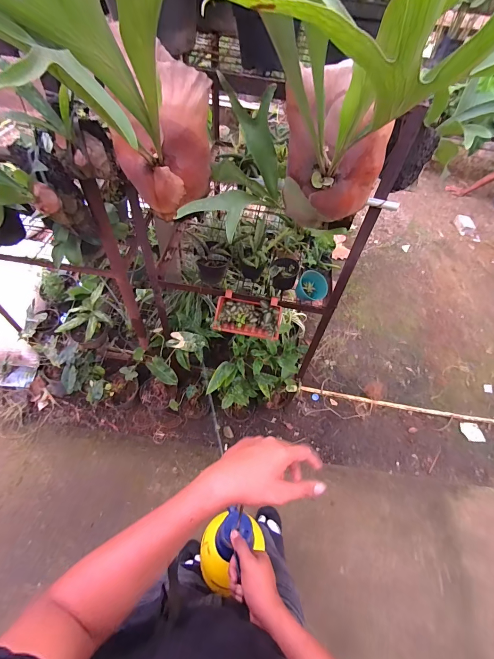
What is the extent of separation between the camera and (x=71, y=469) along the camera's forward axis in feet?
4.66

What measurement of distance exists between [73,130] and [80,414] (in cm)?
131.9

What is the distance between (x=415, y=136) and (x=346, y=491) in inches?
53.84

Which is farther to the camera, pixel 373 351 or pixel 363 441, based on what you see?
pixel 373 351

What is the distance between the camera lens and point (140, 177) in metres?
0.60

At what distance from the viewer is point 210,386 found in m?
1.27

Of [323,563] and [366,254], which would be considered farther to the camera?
[366,254]

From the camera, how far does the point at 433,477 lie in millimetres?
1477

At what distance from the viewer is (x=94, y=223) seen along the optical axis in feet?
2.64

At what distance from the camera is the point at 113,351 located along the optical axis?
154.0cm

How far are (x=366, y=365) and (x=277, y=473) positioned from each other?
1.50 m

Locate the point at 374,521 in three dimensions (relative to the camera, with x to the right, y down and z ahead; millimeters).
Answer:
(552, 831, 1350)

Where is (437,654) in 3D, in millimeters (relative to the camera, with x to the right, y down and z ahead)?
(700, 1195, 1148)

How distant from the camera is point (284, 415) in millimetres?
1591

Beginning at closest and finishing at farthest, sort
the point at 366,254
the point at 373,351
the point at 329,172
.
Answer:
the point at 329,172
the point at 373,351
the point at 366,254

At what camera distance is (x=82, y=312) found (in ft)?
4.59

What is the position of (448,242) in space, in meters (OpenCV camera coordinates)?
(1.525, -0.663, 2.367)

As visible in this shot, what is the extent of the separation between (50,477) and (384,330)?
191.4cm

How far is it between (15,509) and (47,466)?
0.18 meters

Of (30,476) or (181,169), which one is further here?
(30,476)

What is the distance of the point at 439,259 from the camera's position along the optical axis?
224.7 centimetres

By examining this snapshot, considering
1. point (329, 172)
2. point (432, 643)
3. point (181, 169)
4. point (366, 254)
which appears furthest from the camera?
point (366, 254)

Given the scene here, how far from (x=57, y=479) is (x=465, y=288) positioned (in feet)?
8.68
